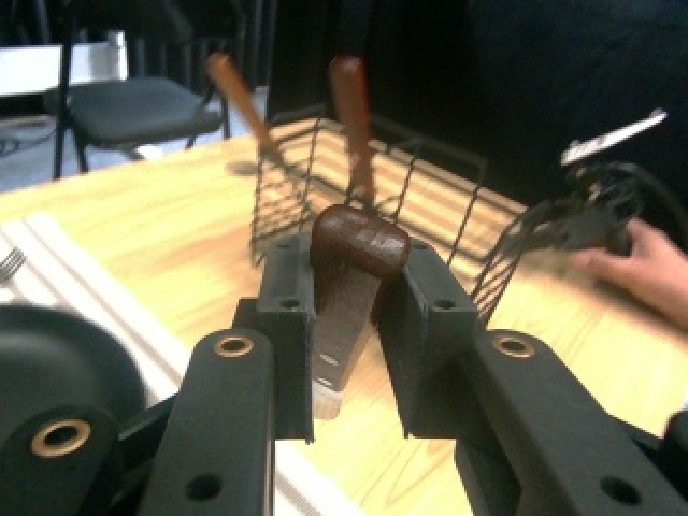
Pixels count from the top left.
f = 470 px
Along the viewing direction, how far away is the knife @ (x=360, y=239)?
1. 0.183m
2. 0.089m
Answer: 2
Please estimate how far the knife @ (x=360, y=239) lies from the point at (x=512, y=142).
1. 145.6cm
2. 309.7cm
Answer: 1
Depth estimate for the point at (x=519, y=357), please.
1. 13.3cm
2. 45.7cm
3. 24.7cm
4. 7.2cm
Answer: 4
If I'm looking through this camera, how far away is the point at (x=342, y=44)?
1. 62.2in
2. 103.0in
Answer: 1
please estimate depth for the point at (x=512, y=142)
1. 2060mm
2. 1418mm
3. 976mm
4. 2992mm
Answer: 2
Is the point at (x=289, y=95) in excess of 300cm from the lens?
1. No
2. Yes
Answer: 1
